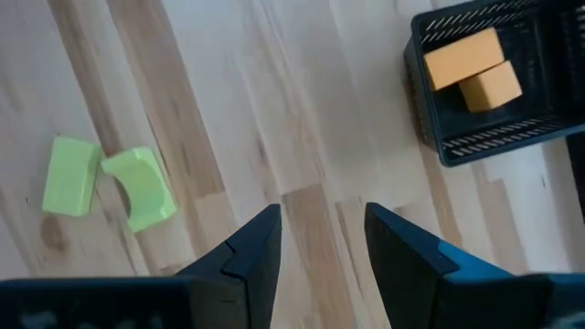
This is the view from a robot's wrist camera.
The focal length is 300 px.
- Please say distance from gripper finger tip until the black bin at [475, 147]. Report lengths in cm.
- 18 cm
